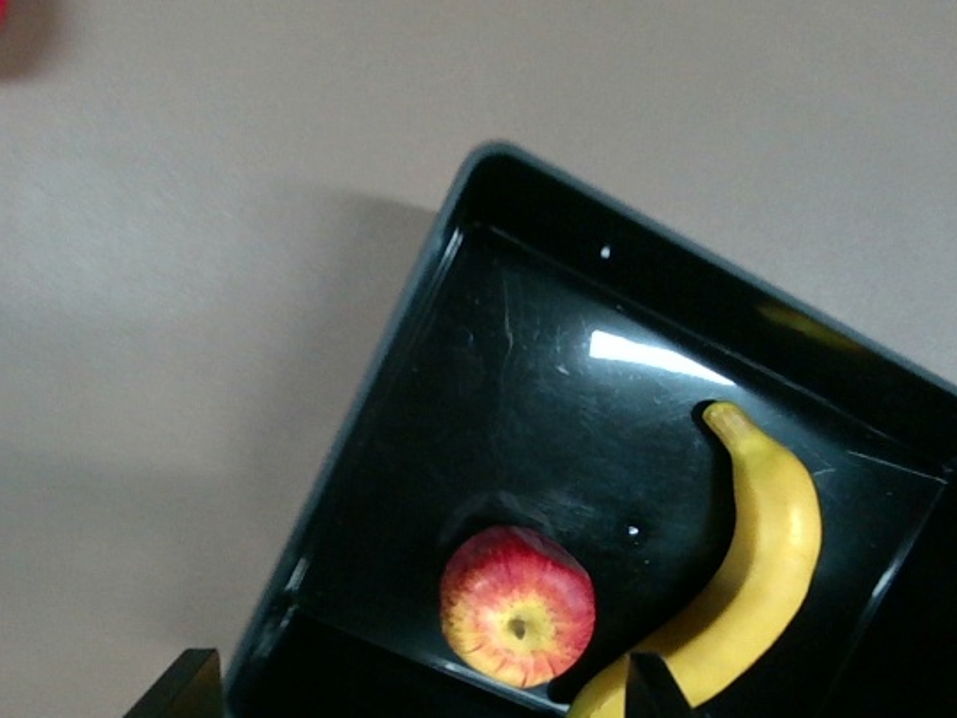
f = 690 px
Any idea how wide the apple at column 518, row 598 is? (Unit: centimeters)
7 cm
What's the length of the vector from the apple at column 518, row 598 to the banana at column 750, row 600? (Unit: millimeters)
122 mm
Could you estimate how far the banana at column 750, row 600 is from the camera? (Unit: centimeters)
33 cm
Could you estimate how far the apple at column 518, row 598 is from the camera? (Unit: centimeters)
30 cm
